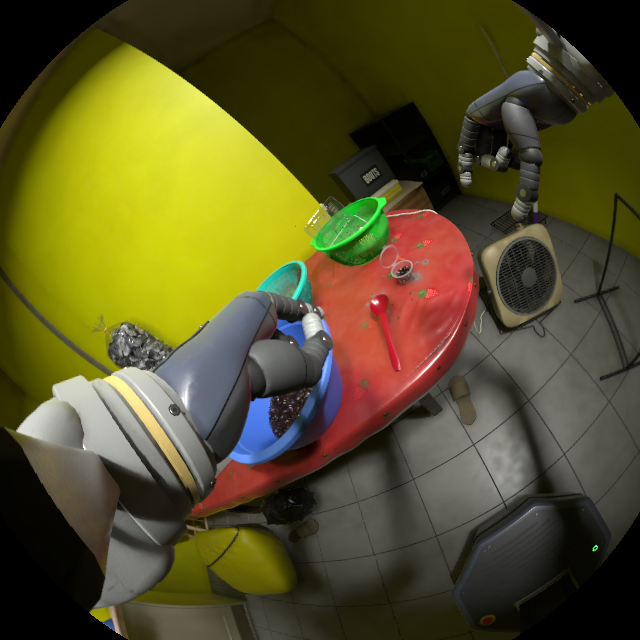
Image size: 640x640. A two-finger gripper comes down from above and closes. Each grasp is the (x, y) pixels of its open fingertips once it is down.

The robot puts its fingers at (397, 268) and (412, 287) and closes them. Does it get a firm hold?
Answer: Yes

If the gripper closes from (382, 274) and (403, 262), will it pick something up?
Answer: No

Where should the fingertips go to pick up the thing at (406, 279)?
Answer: [[395, 283], [417, 269]]

